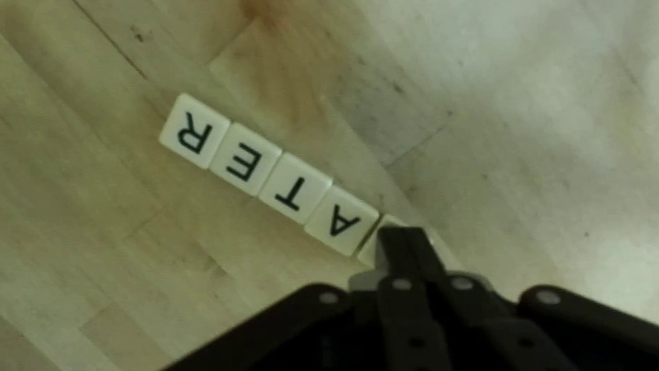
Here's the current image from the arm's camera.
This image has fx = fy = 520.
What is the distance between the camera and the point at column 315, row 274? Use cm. 18.5 cm.
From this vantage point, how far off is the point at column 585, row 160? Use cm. 16.1 cm.
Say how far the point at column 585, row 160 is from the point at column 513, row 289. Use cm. 4.8 cm.
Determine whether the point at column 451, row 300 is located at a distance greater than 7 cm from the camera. Yes.
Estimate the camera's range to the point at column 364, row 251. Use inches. 7.0 in.
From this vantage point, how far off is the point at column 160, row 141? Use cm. 17.5 cm.
